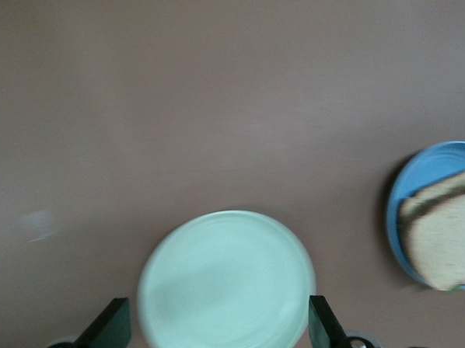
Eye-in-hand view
Question: How much more must the gripper move forward for its fingers to be level with the plate at 226,287? No need to be exact. Answer in a sentence.
Answer: I'd say 8in.

Question: gripper to the bread slice at 444,241: go left or go right? Answer in a sentence.
Answer: Pretty sure it's right.

Question: how much further forward from the gripper tips to the bread slice at 444,241
No need to be exact. Tell me briefly.
Answer: About 9in.

